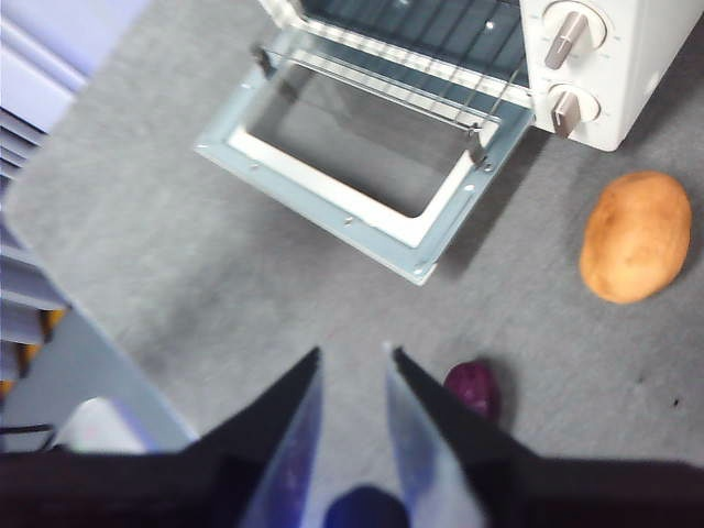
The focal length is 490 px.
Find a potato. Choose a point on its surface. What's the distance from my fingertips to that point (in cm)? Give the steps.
Where the fingertips would meet: pixel (360, 358), depth ≈ 13.4 cm
Potato: pixel (636, 233), depth ≈ 31.8 cm
Ahead = object depth - fingertip depth = 31.8 - 13.4 = 18.4 cm
Right of the fingertips ≈ 17.6 cm
Down from the fingertips ≈ -4.4 cm
Distance = √(ahead² + right² + down²) = √(18.4² + 17.6² + (-4.4)²) = 25.8 cm
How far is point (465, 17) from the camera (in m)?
0.443
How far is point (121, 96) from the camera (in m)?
0.636
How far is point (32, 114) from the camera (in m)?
1.253
